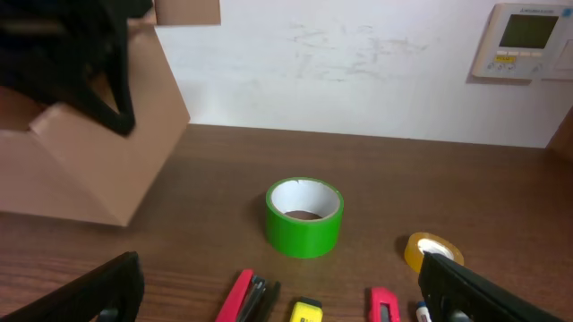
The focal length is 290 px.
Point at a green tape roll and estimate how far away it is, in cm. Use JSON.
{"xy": [303, 238], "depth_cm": 30.3}
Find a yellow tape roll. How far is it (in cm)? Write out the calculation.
Pixel: (424, 241)
Edges: (404, 254), (454, 246)
Size in the image = √((454 − 404)² + (254 − 246)²) = 51 px
Physical size ≈ 5.6 cm
Depth = focal length × physical size ÷ size in the image = 290 × 5.6 ÷ 51 = 31.8 cm
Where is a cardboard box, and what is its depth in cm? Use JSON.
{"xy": [78, 171], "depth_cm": 17.7}
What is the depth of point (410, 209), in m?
0.41
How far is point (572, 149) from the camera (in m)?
0.58
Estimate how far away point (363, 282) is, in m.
0.29
